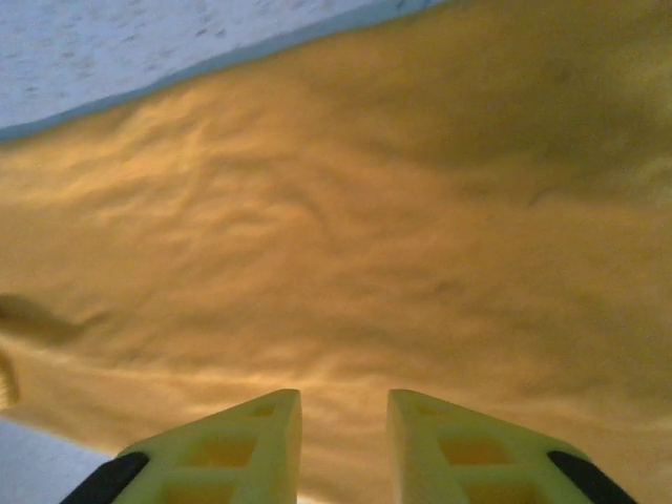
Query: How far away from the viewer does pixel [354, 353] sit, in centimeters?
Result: 16.9 cm.
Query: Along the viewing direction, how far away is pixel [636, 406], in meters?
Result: 0.131 m.
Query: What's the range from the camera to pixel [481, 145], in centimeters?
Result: 12.2 cm.
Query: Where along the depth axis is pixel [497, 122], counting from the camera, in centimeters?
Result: 11.9 cm.
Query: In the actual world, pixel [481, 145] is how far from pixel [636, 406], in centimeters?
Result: 9.8 cm.
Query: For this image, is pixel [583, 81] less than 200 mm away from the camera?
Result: Yep.
